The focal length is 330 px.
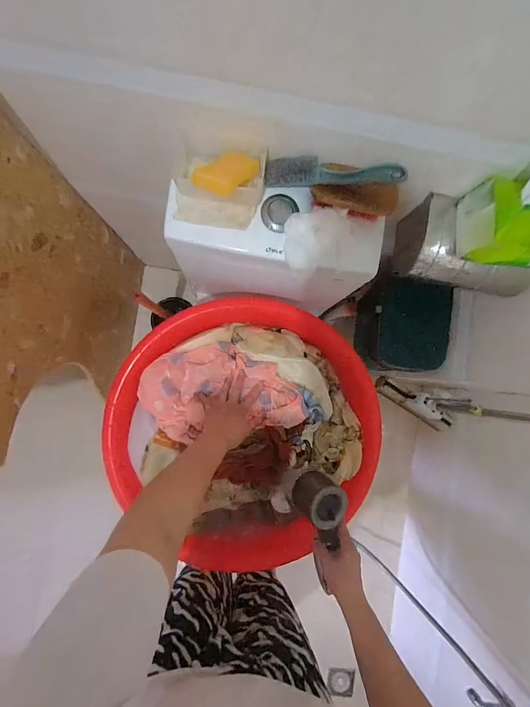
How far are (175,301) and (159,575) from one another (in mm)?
989

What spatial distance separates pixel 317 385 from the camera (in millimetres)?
683

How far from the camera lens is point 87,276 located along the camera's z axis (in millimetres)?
809

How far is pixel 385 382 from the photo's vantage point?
42.08 inches

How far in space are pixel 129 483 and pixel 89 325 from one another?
43.9 cm

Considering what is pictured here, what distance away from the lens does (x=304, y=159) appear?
476 mm

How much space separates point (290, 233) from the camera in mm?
489

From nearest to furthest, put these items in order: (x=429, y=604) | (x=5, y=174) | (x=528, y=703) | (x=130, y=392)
(x=5, y=174)
(x=130, y=392)
(x=528, y=703)
(x=429, y=604)

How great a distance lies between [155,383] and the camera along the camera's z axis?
1.987ft

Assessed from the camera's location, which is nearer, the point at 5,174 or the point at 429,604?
the point at 5,174

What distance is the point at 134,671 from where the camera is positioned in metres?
0.240

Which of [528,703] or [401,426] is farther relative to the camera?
[401,426]

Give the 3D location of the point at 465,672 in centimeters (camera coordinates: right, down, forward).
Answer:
(49.4, 78.6, 81.1)

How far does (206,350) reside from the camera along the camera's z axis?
65.6 cm

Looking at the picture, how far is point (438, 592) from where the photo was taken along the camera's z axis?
1.053 m

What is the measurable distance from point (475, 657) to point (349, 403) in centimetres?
80.2

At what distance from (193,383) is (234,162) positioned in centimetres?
39.1

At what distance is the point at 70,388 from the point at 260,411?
44.6cm

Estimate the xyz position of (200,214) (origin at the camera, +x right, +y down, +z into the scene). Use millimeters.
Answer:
(-98, -210, 499)

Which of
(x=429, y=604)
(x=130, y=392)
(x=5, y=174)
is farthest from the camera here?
(x=429, y=604)

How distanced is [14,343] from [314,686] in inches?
30.18

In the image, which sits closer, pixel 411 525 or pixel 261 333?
pixel 261 333

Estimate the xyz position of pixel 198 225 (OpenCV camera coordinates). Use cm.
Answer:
(-10.2, -19.6, 50.4)
